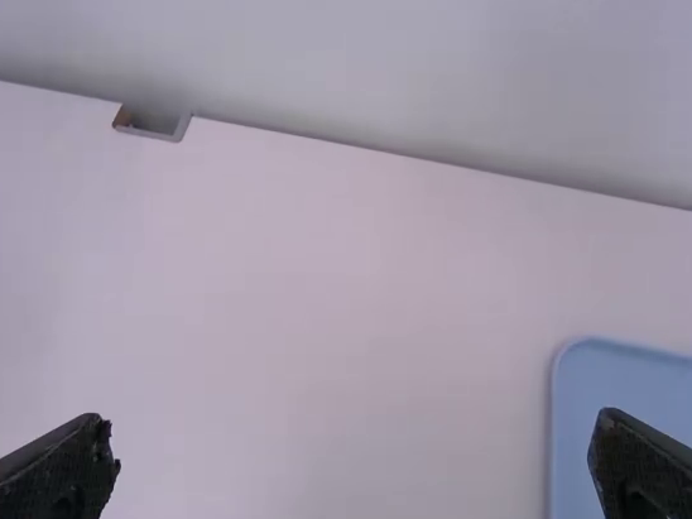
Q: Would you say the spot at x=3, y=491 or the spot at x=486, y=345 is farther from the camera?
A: the spot at x=486, y=345
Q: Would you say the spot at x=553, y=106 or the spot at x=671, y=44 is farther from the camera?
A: the spot at x=553, y=106
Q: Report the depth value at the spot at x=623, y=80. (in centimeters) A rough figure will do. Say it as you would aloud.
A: thirty-six centimetres
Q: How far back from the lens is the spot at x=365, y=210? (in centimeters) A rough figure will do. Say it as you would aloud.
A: forty-two centimetres
